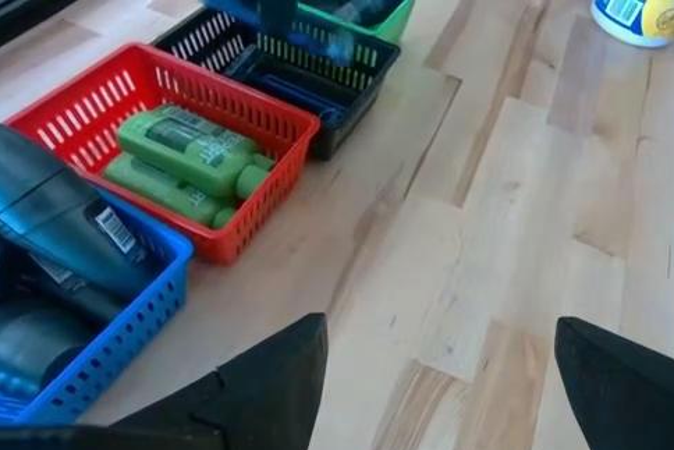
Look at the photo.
Q: What's the left-right separation from the fingertips to the red basket near (142, 78)? Round it. Reply in plain English.
A: To be in line with the red basket near (142, 78), the fingertips should slide 20 centimeters left.
Q: In the gripper's own frame, where vertically is the green basket near (387, 32) compared with the gripper's line of pointing? Round it. Reply in plain English.
A: The tool-frame vertical offset from the gripper line to the green basket near (387, 32) comes out to 11 centimeters up.
Q: How far ahead along the tool axis is the red basket near (142, 78) from the TCP? Round it. Reply in plain English.
A: Ignoring sideways offset, the red basket near (142, 78) is ahead of the fingertips along the tool axis by 26 centimeters.
Q: how much further does the gripper need to advance to be level with the green basket near (387, 32)
Round it. Reply in plain English.
A: In the pointing direction, the distance still to close between the jaws and the green basket near (387, 32) is 36 centimeters.
Q: Left or right of the gripper: the green basket near (387, 32)? Reply in plain English.
A: With respect to the fingers, the green basket near (387, 32) is located on the left.
Q: I'd like to know the vertical offset, gripper frame, from my fingers' line to the red basket near (142, 78). Round it. Reply in plain English.
A: Relative to where the jaws point in the wrist view, the red basket near (142, 78) is 6 centimeters up.
